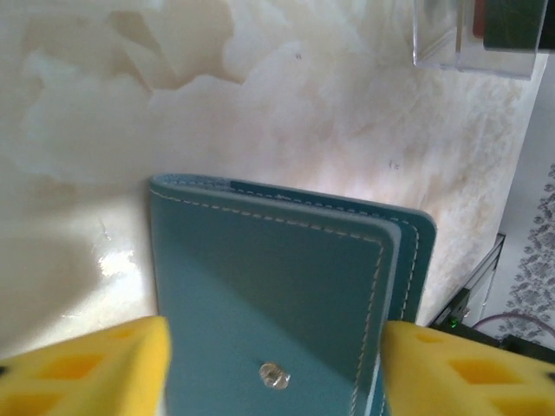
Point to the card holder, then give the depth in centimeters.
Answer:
(269, 277), 9.1 centimeters

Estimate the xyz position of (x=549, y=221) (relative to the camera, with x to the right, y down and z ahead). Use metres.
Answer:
(0.479, 0.018, 0.582)

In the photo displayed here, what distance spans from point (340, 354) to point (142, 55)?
3.81 inches

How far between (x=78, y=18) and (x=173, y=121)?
0.04 metres

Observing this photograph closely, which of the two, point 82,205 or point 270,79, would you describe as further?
point 270,79

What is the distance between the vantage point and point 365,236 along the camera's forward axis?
0.252 feet

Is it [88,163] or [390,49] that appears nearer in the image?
[88,163]

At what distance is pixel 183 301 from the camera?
0.356ft

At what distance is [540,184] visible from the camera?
1.891 ft

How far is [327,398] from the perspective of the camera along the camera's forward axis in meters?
0.10

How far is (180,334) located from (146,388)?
0.04 metres

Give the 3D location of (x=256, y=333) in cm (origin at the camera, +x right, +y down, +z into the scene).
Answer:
(-0.5, 3.6, 10.0)

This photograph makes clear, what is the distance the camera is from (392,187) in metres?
0.23

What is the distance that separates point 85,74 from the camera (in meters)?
0.09

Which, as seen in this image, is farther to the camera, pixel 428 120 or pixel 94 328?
pixel 428 120

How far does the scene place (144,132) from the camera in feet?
0.33

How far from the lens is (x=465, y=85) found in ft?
0.91

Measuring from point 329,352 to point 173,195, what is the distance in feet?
0.20

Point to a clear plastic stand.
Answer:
(473, 39)
